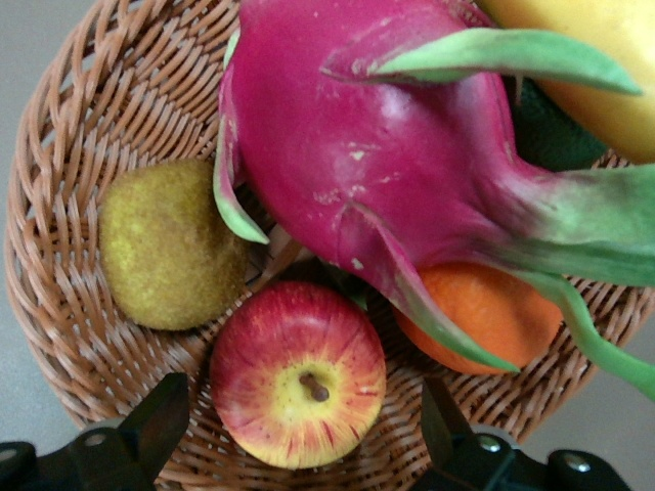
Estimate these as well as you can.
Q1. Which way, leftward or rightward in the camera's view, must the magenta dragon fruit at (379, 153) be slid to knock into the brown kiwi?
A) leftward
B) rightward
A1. A

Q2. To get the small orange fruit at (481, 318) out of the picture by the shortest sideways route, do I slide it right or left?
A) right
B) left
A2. A

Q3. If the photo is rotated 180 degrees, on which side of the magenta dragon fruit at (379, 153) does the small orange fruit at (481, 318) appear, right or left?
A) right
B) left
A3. B

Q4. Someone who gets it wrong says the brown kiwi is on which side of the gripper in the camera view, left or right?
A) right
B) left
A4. A

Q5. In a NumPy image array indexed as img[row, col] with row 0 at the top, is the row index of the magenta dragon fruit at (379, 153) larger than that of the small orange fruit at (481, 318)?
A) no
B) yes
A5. A

